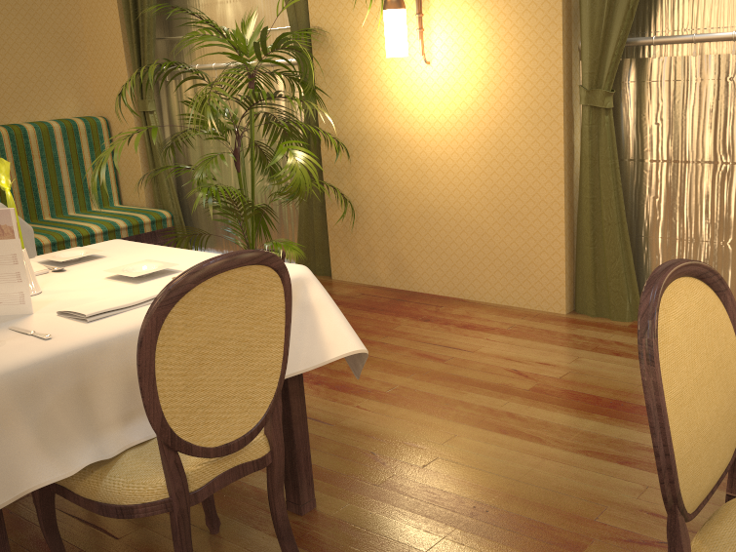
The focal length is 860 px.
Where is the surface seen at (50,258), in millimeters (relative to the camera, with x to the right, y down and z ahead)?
(-1008, -53, 2808)

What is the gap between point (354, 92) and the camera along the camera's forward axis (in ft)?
16.4

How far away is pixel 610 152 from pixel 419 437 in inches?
71.3

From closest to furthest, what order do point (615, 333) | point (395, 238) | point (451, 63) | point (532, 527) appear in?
point (532, 527)
point (615, 333)
point (451, 63)
point (395, 238)

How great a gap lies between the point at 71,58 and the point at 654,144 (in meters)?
4.43

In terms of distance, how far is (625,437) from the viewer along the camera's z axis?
2976 millimetres

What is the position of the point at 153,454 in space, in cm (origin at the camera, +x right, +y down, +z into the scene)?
(-49, 41, 201)

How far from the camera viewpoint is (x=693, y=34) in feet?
12.5

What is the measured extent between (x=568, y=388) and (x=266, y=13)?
3.39 m

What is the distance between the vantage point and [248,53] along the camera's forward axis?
4.59 metres

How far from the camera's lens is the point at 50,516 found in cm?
216

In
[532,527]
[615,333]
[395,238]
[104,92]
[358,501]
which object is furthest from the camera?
[104,92]

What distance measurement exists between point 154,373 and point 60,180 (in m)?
4.98

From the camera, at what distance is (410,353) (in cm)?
399

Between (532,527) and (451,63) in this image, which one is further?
(451,63)

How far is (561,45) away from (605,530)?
247 cm

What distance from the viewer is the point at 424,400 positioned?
11.3 ft

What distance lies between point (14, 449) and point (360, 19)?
3544mm

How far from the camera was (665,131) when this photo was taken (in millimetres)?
4024

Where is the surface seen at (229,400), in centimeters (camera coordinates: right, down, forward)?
(-32, 28, 199)

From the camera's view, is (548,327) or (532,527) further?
(548,327)

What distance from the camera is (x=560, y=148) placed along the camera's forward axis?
4.20 m

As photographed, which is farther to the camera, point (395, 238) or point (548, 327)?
point (395, 238)
